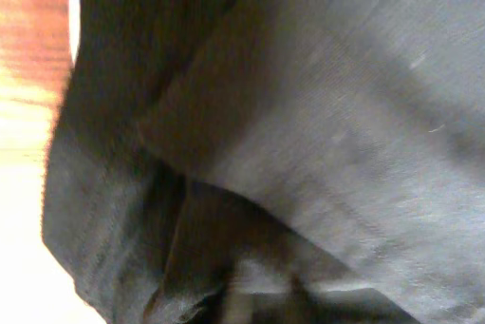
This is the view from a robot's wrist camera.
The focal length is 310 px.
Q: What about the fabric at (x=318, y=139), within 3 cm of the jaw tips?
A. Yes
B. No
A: B. No
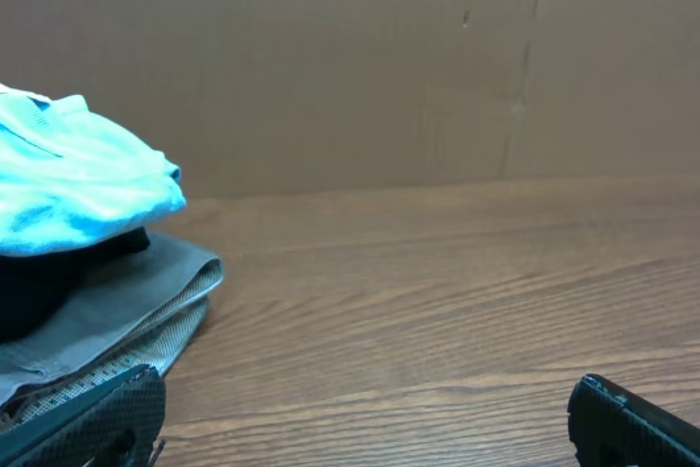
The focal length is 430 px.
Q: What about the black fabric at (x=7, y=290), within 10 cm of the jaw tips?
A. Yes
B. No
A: B. No
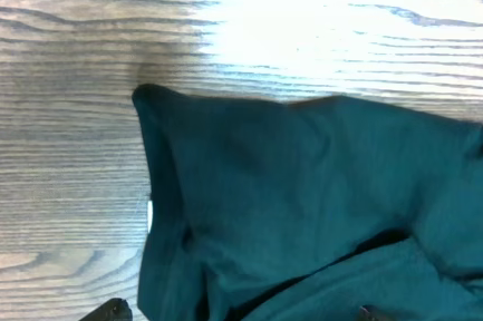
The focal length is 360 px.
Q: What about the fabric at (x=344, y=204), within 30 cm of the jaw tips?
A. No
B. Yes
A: B. Yes
